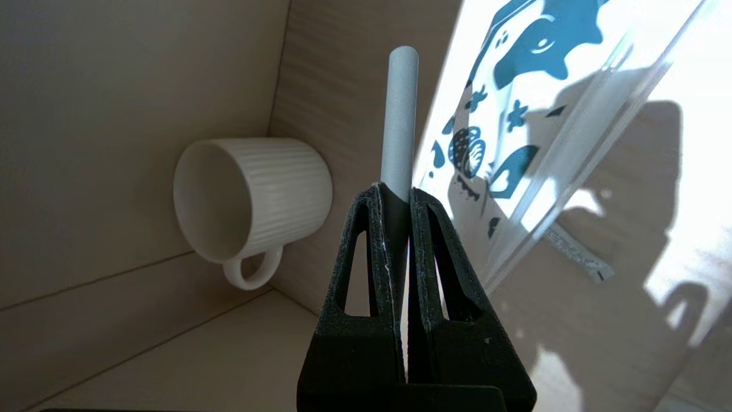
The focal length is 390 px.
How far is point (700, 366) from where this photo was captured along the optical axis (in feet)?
0.78

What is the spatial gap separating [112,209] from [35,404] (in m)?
0.13

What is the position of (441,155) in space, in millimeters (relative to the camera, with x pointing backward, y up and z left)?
(-278, 36, -54)

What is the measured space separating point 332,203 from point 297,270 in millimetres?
80

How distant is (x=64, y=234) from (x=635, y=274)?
0.36 metres

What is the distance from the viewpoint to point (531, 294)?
262 millimetres

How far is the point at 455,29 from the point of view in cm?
26.1

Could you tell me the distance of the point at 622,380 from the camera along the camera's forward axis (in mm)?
244

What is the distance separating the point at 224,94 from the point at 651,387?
0.36 m

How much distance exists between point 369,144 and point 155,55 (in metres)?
0.16

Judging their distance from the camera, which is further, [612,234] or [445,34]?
[445,34]

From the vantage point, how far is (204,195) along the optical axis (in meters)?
0.30

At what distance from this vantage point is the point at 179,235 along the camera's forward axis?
1.039 ft

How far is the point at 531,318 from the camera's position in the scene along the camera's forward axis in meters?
0.27

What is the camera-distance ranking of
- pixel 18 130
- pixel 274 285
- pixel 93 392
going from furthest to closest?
pixel 274 285 → pixel 93 392 → pixel 18 130

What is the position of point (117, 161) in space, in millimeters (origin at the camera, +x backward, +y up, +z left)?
(-253, 30, 165)

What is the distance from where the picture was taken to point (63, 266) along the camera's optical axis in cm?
24.8

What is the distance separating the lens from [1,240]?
21.5cm

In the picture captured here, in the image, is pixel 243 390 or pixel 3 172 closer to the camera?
pixel 3 172

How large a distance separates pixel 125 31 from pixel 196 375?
0.758ft

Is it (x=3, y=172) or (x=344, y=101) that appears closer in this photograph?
(x=3, y=172)

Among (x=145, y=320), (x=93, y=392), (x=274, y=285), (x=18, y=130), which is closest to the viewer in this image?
(x=18, y=130)

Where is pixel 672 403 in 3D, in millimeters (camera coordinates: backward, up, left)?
(-248, -129, -200)
